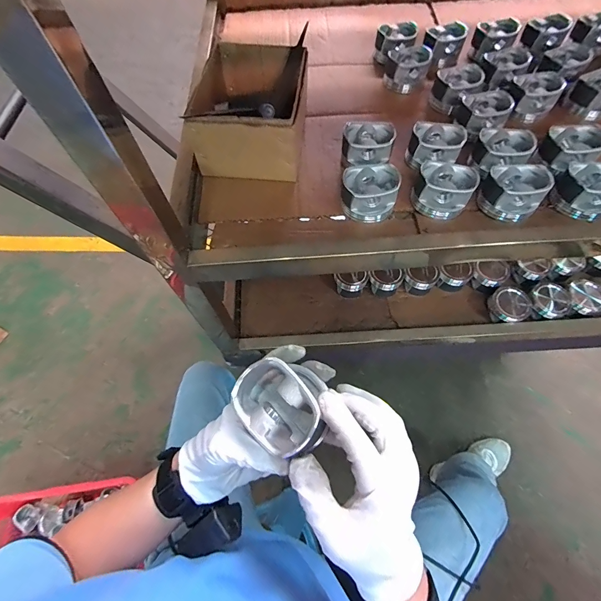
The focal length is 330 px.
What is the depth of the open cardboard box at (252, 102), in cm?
50.5
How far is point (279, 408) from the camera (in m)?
0.246
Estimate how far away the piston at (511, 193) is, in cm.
45.0
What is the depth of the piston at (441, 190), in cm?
45.6
